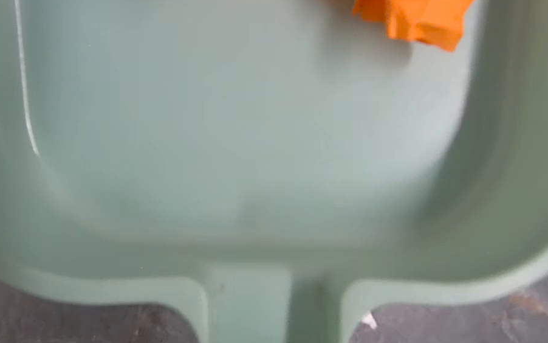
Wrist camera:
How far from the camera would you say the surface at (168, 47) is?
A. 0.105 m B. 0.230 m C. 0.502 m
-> A
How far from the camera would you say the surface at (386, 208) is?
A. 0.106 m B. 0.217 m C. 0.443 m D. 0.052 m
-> A
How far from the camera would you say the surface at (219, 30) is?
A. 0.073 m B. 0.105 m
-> B
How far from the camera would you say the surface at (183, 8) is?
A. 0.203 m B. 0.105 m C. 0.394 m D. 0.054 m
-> B
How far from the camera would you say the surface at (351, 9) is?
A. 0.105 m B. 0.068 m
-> A
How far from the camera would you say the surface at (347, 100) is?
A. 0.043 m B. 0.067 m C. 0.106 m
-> C
